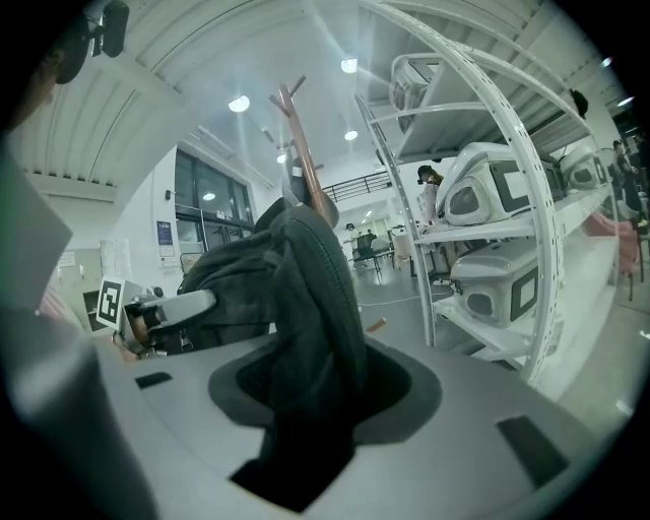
1. Which one is deeper in the image, the surface at (270, 122) or the surface at (420, 314)?
(A) the surface at (270, 122)
(B) the surface at (420, 314)
A
2. Does the camera see the surface at (359, 186) from a shorter distance than the surface at (409, 326)?
(A) No
(B) Yes
A
3. Taking depth into account, what's the distance between the surface at (420, 314) and the surface at (359, 186)?
(A) 5.40 m
(B) 9.09 m
A
